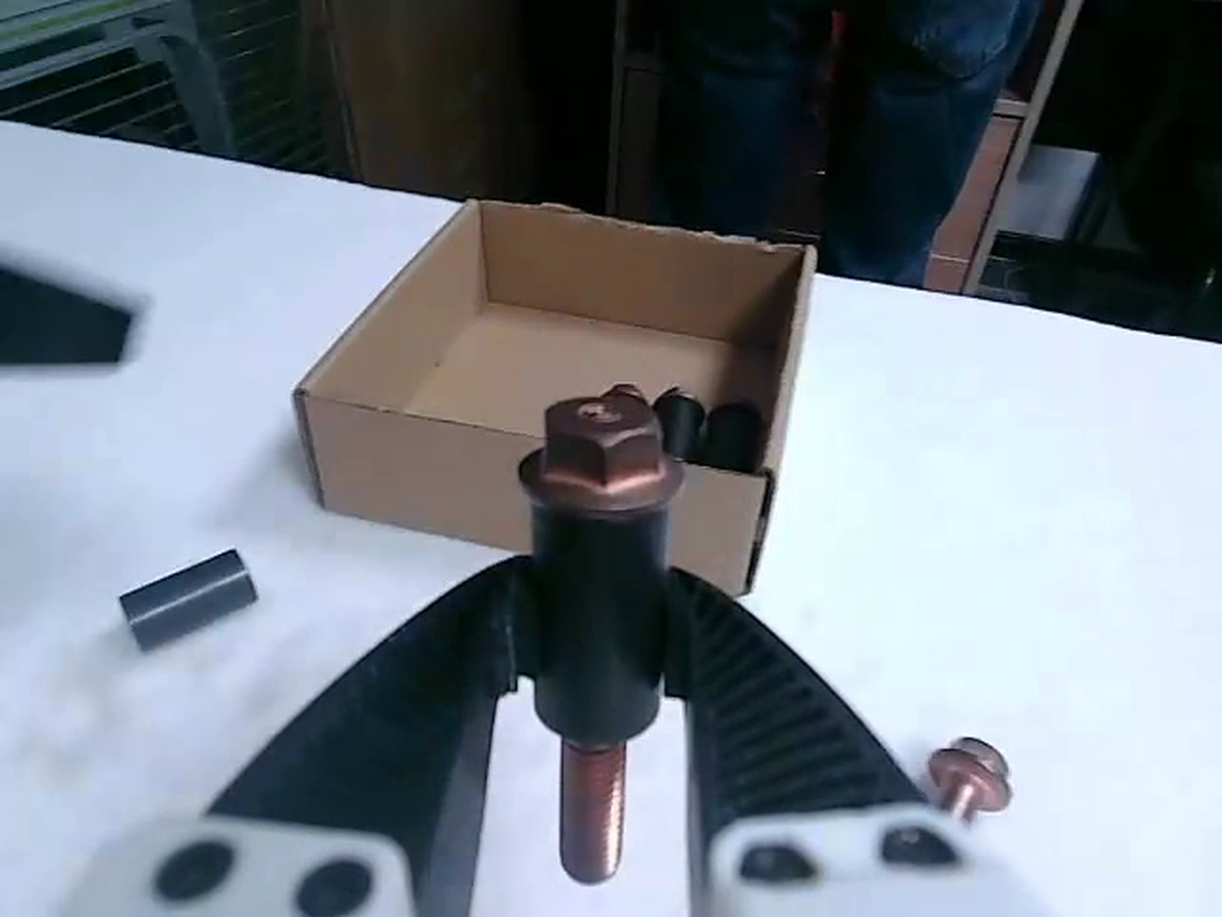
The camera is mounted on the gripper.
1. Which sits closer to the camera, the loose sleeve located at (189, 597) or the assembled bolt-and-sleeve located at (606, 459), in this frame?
Closer: the assembled bolt-and-sleeve
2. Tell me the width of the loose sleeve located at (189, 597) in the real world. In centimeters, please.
Looks like 1.8 cm.
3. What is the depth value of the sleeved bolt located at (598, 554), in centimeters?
Somewhere near 11.5 cm.
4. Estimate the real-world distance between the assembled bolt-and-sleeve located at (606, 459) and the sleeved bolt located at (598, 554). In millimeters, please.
The distance is about 13 mm.
